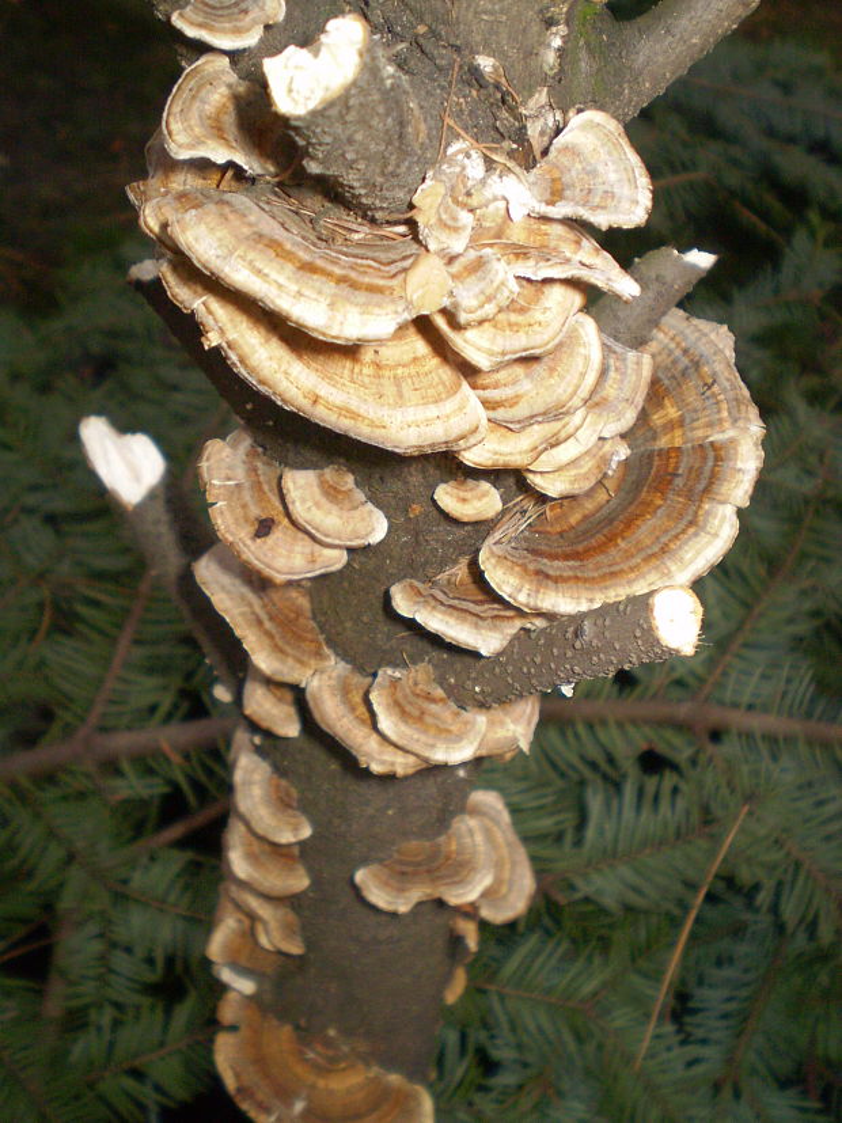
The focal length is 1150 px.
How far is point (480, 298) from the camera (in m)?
0.216
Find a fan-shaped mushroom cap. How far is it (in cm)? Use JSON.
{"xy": [346, 376], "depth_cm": 22.8}
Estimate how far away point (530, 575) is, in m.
0.276
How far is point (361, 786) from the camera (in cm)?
33.8
